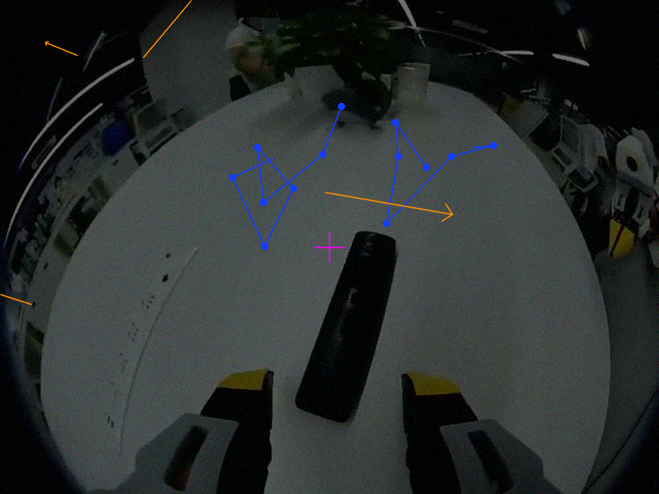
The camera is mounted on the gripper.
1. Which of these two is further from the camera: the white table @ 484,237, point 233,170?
point 233,170
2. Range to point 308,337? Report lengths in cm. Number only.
15.5
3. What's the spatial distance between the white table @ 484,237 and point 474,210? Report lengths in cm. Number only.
4.2
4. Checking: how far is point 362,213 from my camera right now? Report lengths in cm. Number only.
22.1
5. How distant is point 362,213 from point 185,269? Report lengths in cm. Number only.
20.1
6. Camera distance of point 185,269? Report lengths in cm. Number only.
19.4
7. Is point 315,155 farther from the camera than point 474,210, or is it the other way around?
point 315,155
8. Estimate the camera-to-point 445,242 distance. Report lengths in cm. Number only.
19.8
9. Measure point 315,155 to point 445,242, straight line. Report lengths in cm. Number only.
21.7
